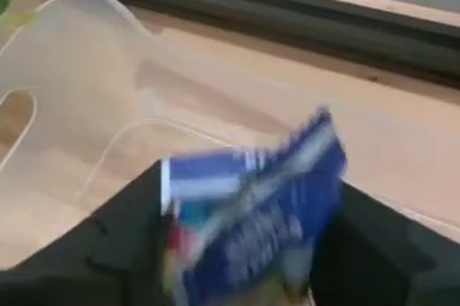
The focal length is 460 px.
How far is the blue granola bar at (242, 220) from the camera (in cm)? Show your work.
Actual size ≈ 2.9 cm
Edge pixels: (167, 222), (331, 219)
Size in the image = √((331 − 167)² + (222 − 219)²) = 164 px
Depth = focal length × actual size ÷ size in the image = 460 × 2.9 ÷ 164 = 8.1 cm
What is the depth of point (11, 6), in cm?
17.5
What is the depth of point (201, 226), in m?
0.08
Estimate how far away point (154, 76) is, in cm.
24.5
